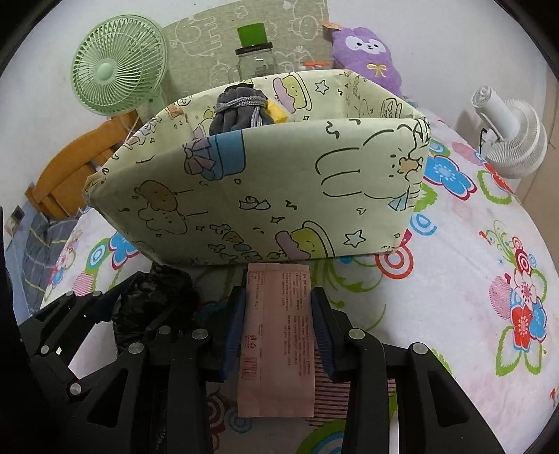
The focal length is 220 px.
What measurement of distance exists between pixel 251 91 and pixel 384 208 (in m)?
0.124

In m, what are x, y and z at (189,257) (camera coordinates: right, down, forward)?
(-0.061, 0.013, 0.140)

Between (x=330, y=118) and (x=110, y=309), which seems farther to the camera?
(x=330, y=118)

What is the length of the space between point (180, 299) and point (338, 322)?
0.315ft

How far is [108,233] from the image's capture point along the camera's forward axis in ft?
0.729

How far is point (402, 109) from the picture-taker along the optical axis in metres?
0.081

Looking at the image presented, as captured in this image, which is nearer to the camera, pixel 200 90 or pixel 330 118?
pixel 330 118

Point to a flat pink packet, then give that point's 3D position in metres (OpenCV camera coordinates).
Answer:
[276,342], at (-0.001, 0.053, 0.101)

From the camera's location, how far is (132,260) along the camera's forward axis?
181 millimetres

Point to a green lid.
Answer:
[251,35]

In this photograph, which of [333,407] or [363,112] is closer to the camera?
[333,407]

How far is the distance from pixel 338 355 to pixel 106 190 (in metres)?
0.132

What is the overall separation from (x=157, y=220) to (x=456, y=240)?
0.708ft

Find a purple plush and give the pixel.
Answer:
[367,52]

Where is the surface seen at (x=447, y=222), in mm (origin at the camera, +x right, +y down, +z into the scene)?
(146, -14, 143)

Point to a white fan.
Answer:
[510,136]

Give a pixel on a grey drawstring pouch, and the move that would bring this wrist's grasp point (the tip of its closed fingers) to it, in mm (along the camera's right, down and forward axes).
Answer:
[241, 112], offset (-27, -127, 4)

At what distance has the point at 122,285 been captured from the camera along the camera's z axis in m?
0.118

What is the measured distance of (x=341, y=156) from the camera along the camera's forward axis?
0.077 meters

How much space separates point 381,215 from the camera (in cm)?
10.5

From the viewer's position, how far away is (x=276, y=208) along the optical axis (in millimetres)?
101

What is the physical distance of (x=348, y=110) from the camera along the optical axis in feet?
0.542
